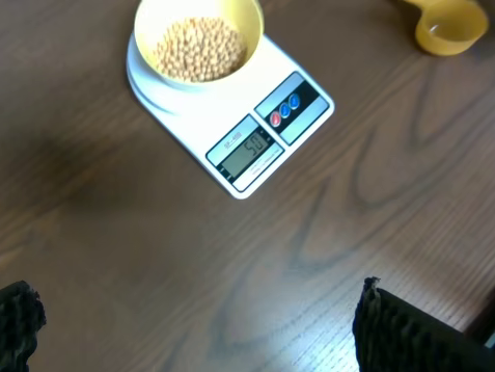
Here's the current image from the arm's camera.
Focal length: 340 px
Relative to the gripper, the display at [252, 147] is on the right.
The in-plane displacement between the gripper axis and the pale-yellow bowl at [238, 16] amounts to 3.8 cm to the right and 7.8 cm up.
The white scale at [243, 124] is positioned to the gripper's right.
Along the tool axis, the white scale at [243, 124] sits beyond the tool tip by 28.1 cm.
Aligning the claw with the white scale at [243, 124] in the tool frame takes 4.5 cm to the right and 2.5 cm down.
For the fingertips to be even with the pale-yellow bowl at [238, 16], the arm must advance 31.2 cm.
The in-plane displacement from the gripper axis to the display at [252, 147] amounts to 5.5 cm to the right and 4.7 cm down.
